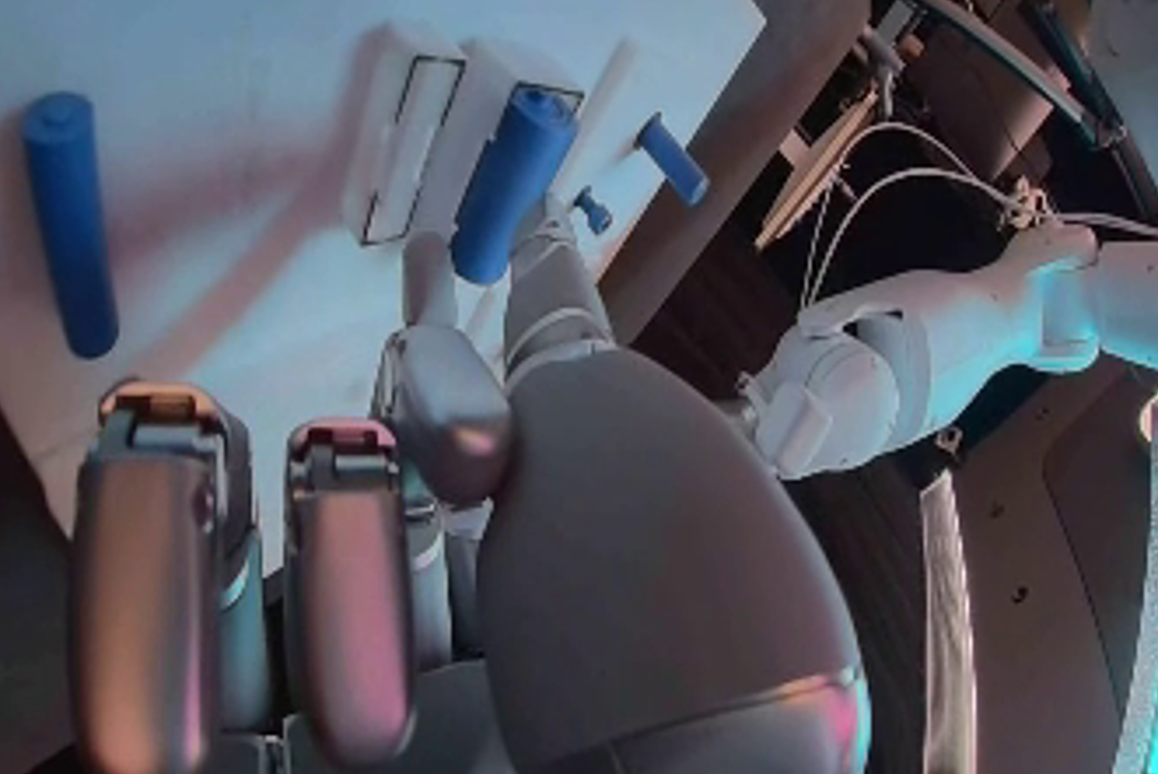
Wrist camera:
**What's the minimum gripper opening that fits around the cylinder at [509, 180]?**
23 mm

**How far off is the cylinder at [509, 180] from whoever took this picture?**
150 mm

